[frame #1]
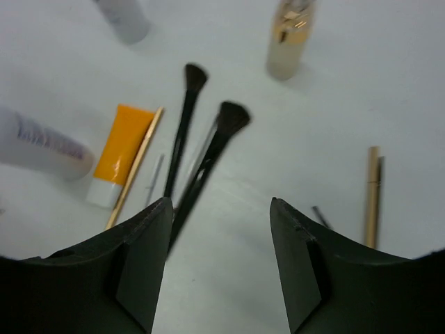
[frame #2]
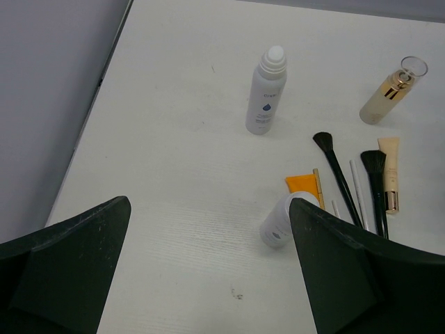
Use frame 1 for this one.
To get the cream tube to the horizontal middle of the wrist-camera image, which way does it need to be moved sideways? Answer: right
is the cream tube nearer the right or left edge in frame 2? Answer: right
